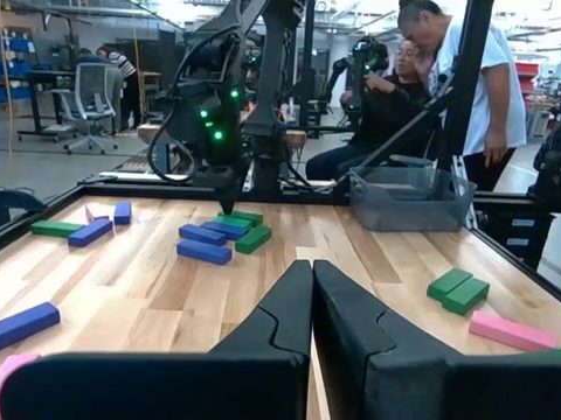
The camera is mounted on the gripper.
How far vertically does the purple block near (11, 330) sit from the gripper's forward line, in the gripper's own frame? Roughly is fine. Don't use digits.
one hundred sixty-three millimetres down
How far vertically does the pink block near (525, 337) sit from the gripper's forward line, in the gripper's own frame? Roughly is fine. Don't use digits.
one hundred eighty-seven millimetres down
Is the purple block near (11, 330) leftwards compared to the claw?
yes
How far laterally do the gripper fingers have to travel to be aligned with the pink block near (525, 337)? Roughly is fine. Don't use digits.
two hundred thirty-two millimetres right
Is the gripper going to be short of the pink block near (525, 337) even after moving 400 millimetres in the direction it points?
no
